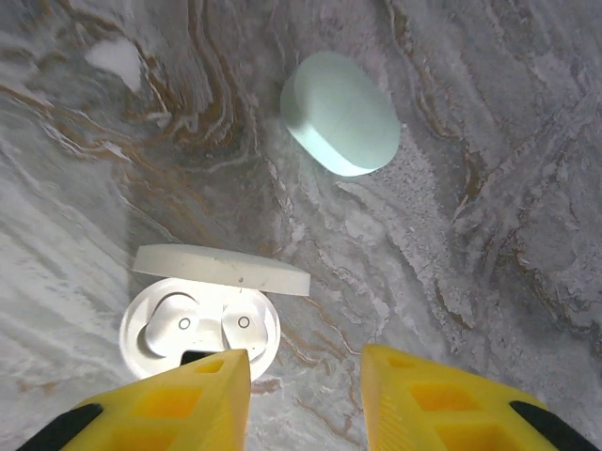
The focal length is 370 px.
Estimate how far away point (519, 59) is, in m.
0.25
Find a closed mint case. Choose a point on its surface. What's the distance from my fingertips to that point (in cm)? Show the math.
Where the fingertips would meet: at (306, 364), depth: about 9.3 cm
Closed mint case: at (341, 113), depth: about 15.9 cm
Ahead = object depth - fingertip depth = 15.9 - 9.3 = 6.6 cm
Right of the fingertips: about 1.6 cm
Down from the fingertips: about -8.4 cm
Straight-line distance = sqrt(ahead^2 + right^2 + down^2) = sqrt(6.6^2 + 1.6^2 + (-8.4)^2) = 10.8 cm
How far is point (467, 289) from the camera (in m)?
0.22
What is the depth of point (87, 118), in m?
0.14
